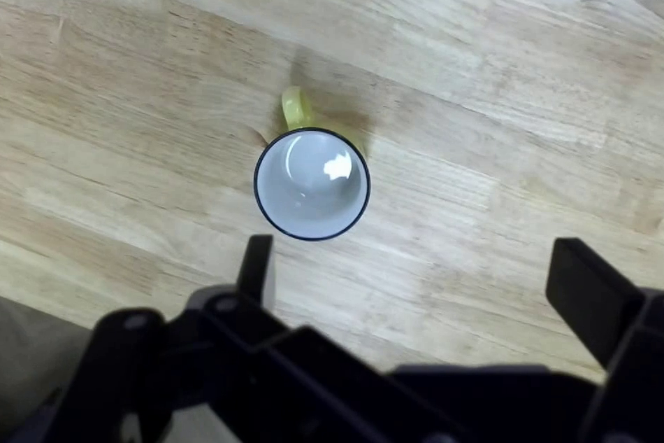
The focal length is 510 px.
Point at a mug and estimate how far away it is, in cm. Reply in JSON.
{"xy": [311, 172], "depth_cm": 49.1}
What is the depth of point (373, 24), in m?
0.46
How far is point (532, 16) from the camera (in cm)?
44.1
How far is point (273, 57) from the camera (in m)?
0.47
